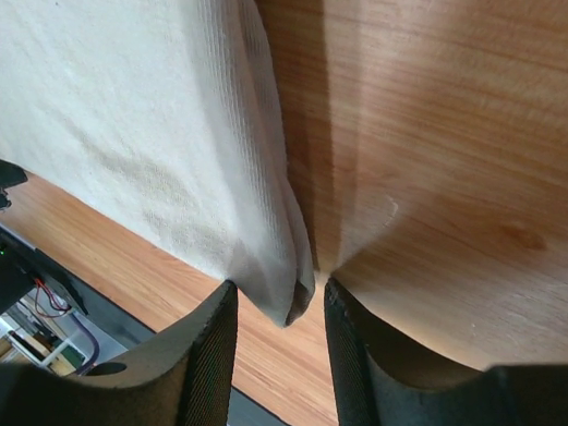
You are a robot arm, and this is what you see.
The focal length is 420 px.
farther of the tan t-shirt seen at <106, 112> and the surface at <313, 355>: surface at <313, 355>
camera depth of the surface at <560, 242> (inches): 3.3
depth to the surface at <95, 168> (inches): 6.6
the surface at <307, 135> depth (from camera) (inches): 4.2
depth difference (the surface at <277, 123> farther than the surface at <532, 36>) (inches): 1.6
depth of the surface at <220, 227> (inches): 5.5
